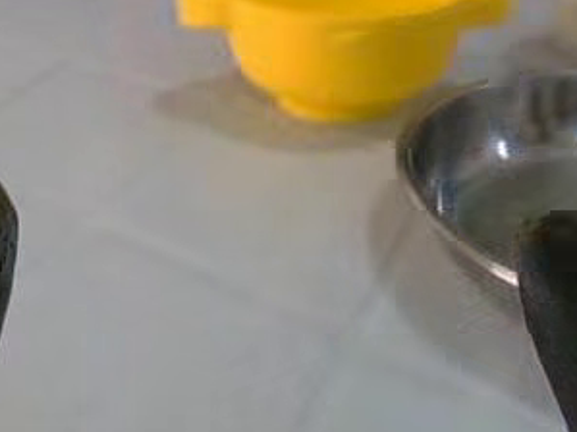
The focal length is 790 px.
- Report the depth value at point 49,35. Give it in mm.
- about 466 millimetres
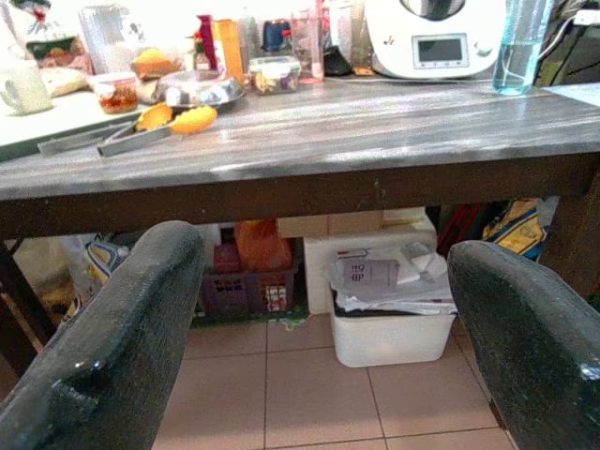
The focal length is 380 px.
- Report the depth value at point 282,209. Give it in mm.
- about 506 millimetres
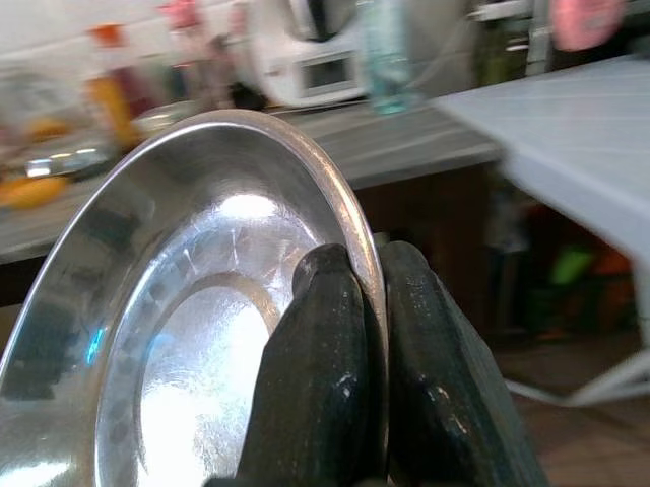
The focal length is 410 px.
- Report the depth value at point 195,400. Give it in mm.
- about 140 millimetres
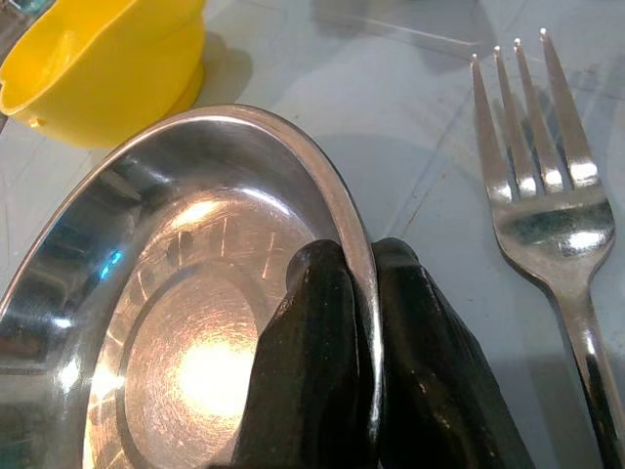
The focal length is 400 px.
- Report the depth value at point 604,387. Give it in mm.
- about 76 millimetres
